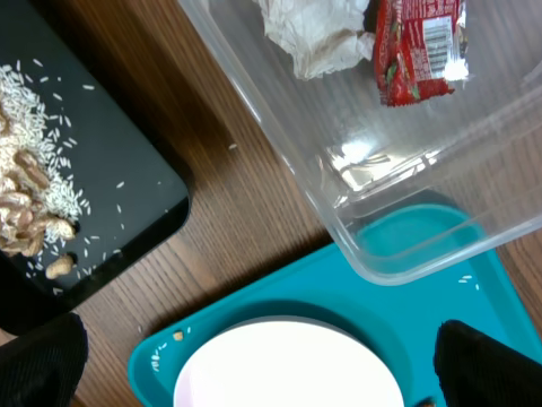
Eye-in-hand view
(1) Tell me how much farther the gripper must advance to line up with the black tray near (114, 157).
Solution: Around 7.0 in.
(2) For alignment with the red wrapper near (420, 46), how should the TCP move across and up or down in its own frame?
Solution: Right by 3.5 in, up by 2.4 in.
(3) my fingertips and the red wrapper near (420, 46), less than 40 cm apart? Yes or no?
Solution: Yes.
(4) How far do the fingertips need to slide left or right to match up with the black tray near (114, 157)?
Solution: Left by 4.1 in.
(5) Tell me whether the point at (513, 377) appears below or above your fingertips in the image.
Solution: Below.
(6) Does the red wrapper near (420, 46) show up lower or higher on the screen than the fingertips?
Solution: Higher.
